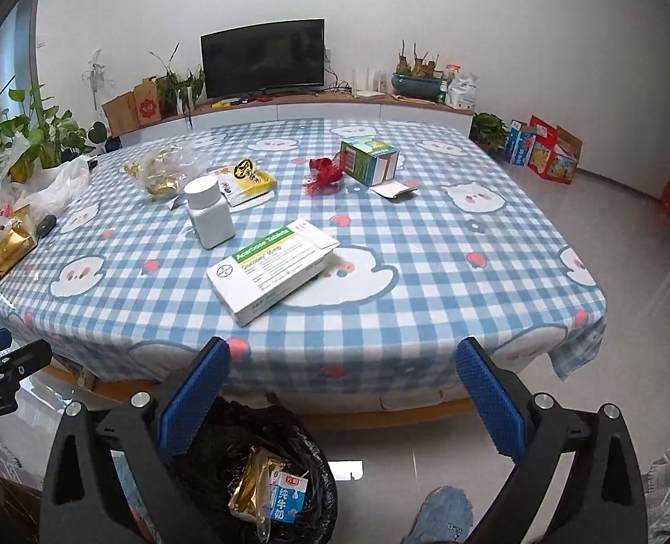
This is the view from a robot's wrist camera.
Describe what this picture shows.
A gripper with blue pads faces a table covered with a blue and white checked cloth, on which sit a white bottle, medicine boxes and plastic packaging, with a black trash bag below and a television and plants behind.
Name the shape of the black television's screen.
Rectangular
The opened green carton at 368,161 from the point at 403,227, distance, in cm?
11.2 centimetres
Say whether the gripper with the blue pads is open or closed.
Open
